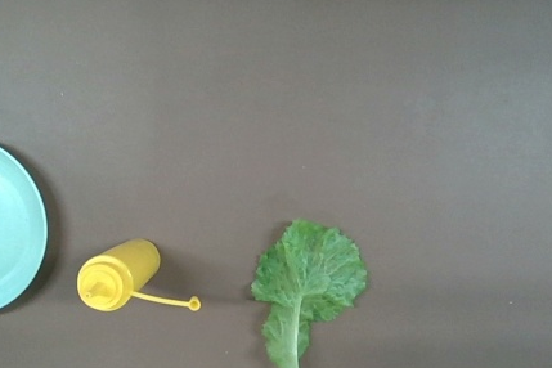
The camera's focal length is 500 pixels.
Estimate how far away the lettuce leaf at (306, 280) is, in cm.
54.9
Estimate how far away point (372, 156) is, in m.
0.538
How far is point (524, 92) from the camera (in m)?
0.526
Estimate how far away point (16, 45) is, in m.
0.532
